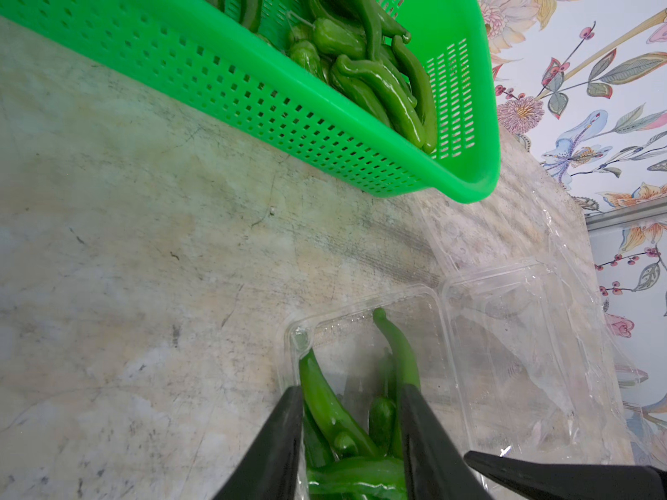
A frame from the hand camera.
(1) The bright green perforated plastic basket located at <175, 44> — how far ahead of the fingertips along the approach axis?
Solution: 3.8 inches
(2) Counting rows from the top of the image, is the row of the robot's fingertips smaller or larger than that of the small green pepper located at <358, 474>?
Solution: Smaller
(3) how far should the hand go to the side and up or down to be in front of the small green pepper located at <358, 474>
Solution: Right: 0.1 inches, down: 2.9 inches
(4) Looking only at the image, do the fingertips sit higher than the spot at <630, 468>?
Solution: Yes
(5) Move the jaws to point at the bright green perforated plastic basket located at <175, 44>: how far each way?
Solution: Left: 3.3 inches, up: 4.2 inches
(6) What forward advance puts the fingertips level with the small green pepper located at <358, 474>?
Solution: 0.6 inches
